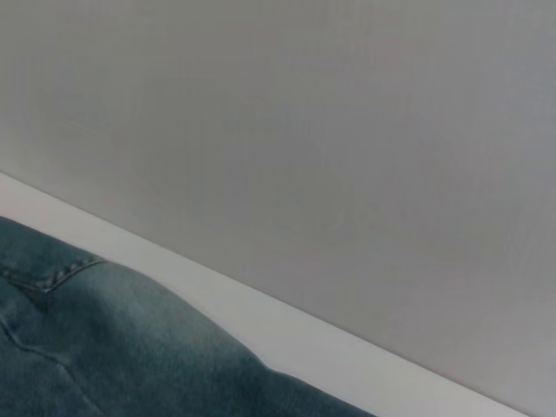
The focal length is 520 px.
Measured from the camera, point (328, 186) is 0.328 metres away.
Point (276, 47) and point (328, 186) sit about 0.089 metres from each other.
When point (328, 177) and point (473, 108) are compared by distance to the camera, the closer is point (473, 108).
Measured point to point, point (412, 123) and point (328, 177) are 0.063 metres apart.
